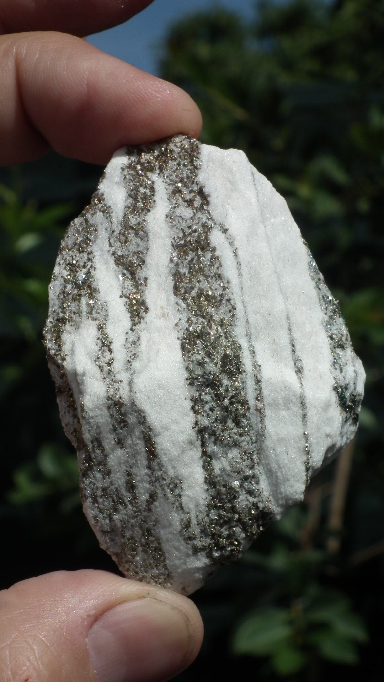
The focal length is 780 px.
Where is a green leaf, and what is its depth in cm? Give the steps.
Location: (262, 632)
Edge pixels: (232, 650), (289, 616)
Size in pixels = sqrt((289 - 232)^2 + (650 - 616)^2) = 66 px
Actual size ≈ 5.5 cm
Depth = focal length * actual size / size in pixels = 780 * 5.5 / 66 = 65.0 cm
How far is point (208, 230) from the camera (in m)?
0.490
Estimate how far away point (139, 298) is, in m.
0.482
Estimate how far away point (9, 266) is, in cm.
68.2
